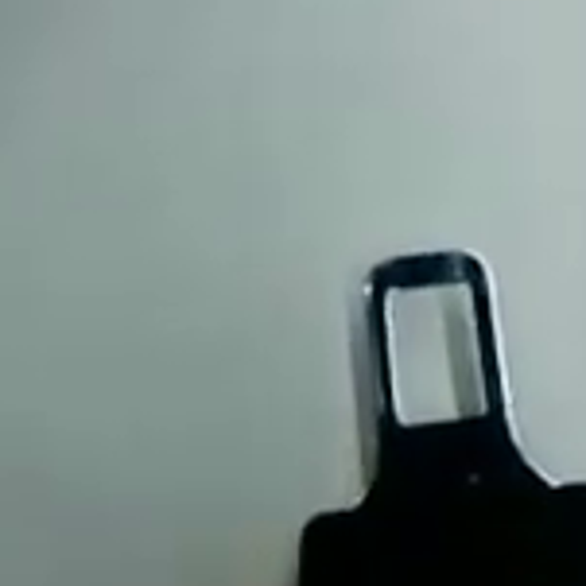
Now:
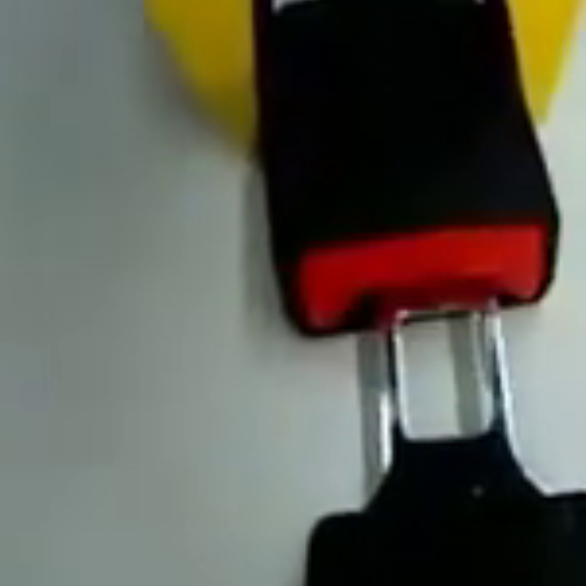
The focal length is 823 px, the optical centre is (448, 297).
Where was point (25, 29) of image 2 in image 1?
out of view
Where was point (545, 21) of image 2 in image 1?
out of view
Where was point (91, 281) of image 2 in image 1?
out of view
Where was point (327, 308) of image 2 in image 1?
out of view
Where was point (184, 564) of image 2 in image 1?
out of view
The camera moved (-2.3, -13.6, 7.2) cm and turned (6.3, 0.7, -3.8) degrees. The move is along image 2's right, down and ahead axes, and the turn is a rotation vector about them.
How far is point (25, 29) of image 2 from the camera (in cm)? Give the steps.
In image 1: out of view, so can't triangulate
Depth ≈ 19.8 cm
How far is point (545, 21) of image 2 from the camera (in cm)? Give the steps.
In image 1: out of view, so can't triangulate
Depth ≈ 15.3 cm
